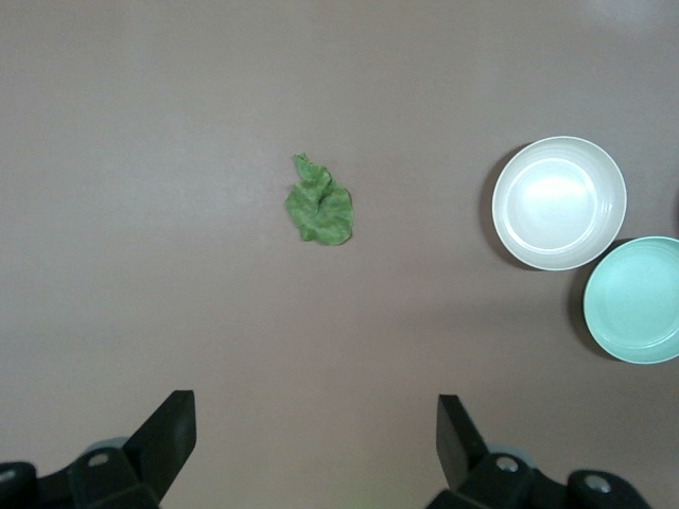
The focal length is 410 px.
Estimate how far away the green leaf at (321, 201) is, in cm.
61.8
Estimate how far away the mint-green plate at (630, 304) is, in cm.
64.4
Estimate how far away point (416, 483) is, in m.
0.69
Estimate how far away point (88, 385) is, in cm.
67.9
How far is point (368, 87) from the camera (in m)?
0.61
